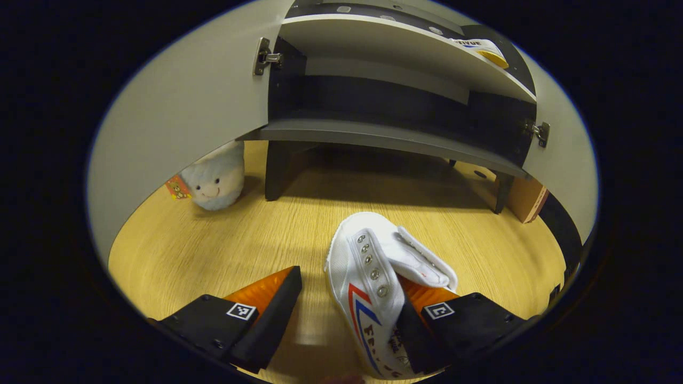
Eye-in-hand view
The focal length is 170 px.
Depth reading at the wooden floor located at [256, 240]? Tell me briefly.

Maybe 0.194 m.

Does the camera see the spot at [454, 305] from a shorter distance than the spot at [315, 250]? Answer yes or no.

Yes.

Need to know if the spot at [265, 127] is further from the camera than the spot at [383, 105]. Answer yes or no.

No.

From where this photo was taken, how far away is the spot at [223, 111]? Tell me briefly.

Roughly 0.105 m from the viewpoint.

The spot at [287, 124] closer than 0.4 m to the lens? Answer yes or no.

Yes.

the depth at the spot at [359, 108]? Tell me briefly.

The camera is 0.389 m from the spot at [359, 108].

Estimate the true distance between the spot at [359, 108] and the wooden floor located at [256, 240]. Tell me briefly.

About 0.409 m, straight-line.

